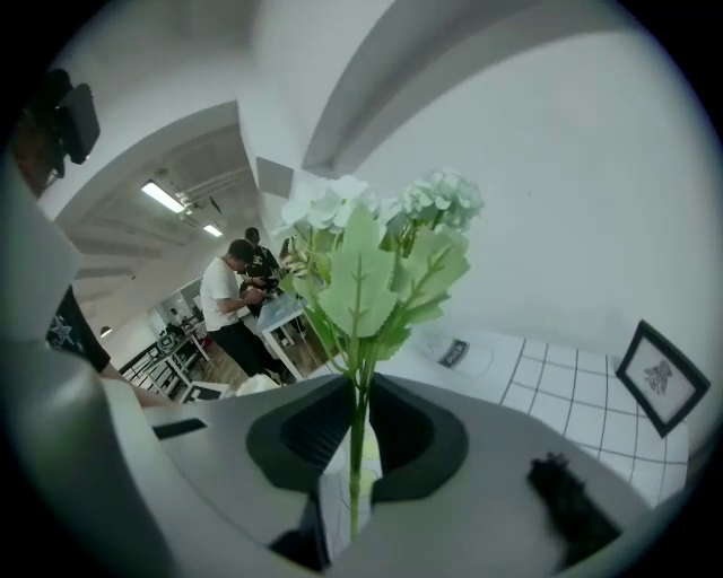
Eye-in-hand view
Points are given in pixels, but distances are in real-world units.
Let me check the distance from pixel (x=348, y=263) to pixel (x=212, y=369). 4200 millimeters
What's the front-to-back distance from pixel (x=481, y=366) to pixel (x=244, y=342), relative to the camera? 995 millimeters
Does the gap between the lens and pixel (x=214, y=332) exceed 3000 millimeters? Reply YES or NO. NO
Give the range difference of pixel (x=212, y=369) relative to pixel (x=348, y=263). 2449 millimeters
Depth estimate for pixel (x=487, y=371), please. 272 millimeters
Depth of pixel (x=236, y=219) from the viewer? 4191 millimeters
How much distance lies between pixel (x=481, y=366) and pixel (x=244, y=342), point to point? 1659 millimeters
